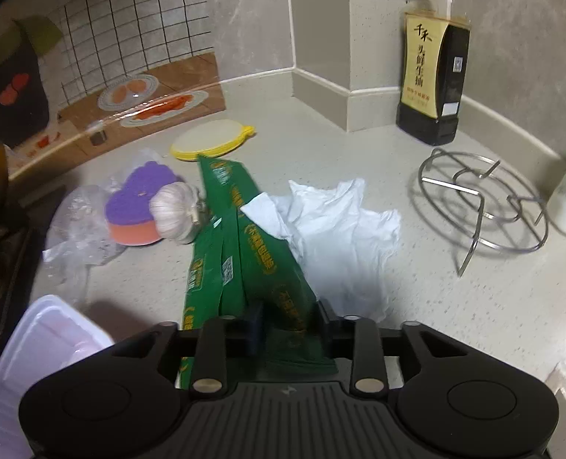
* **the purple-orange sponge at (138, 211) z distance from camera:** 0.223 meters
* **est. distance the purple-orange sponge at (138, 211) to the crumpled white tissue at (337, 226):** 0.175 meters
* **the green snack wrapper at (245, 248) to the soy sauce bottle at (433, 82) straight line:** 0.301 meters
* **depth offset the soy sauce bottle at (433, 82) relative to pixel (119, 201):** 0.039 meters
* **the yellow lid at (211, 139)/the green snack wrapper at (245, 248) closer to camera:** the green snack wrapper
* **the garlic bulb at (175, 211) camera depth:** 0.205 meters
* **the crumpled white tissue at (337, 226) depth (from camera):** 0.220 meters
